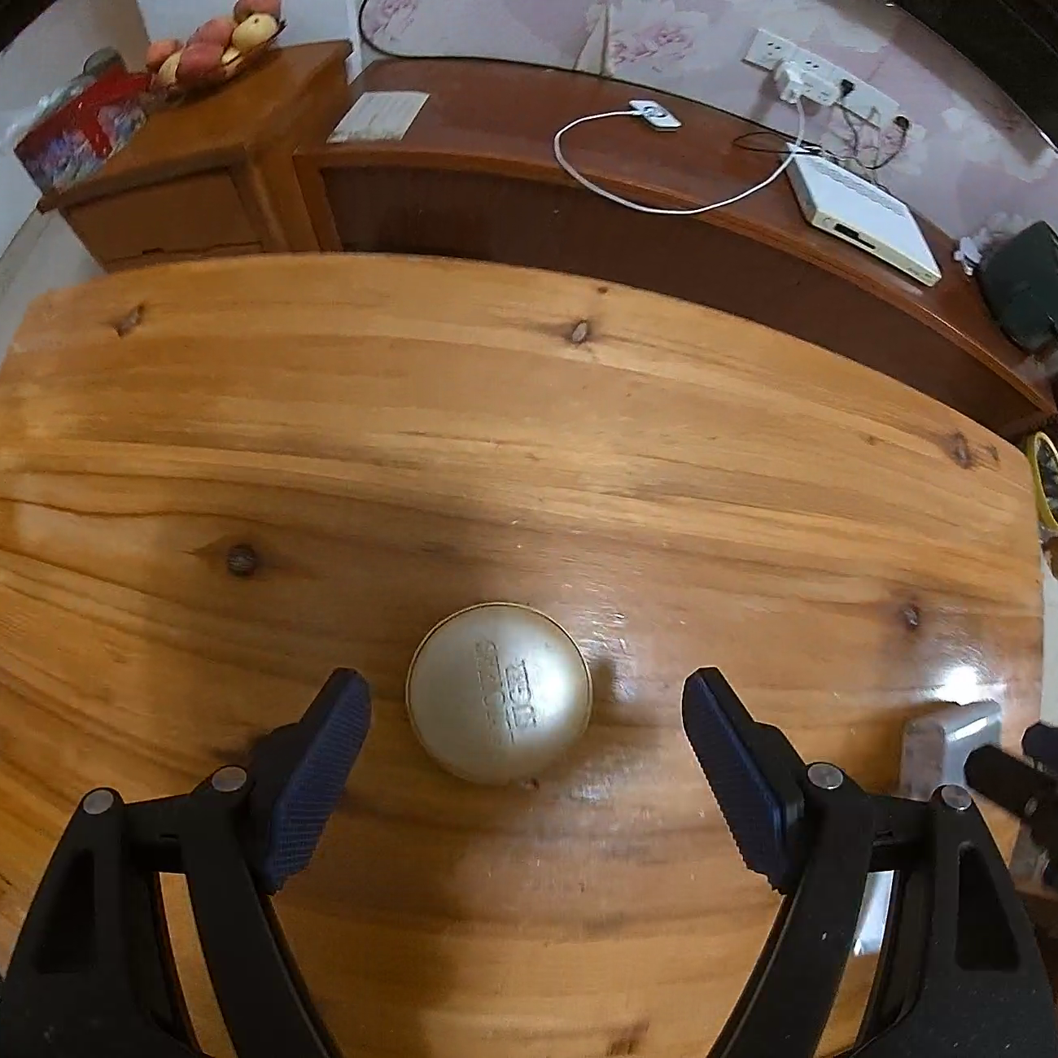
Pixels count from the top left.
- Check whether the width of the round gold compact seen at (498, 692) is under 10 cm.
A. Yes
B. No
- A. Yes
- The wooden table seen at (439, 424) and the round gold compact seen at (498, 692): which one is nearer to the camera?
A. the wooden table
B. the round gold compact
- B. the round gold compact
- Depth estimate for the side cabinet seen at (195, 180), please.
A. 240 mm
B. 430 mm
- B. 430 mm
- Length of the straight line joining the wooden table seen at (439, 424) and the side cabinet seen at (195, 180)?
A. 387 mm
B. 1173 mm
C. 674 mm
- C. 674 mm
